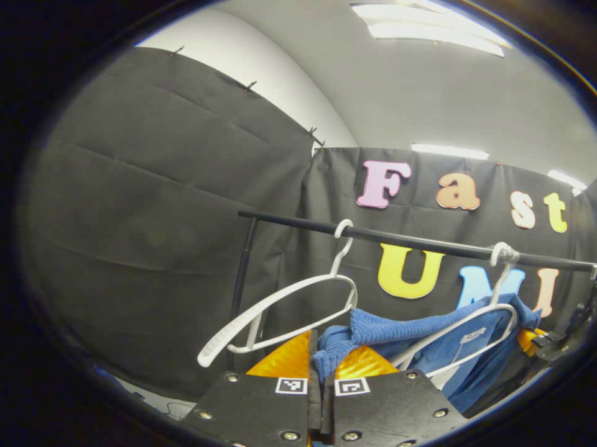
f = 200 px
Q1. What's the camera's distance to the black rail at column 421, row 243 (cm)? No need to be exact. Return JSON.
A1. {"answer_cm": 22}

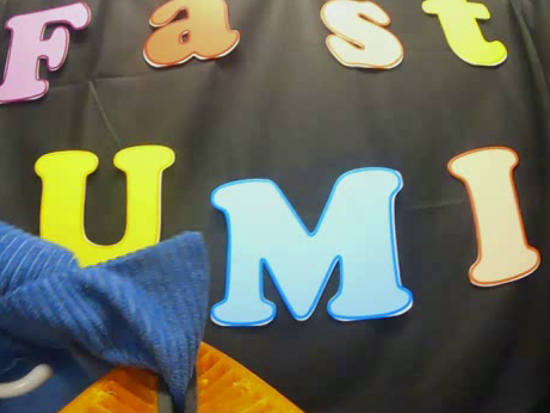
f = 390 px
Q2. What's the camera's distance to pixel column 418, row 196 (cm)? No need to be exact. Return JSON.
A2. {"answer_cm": 69}

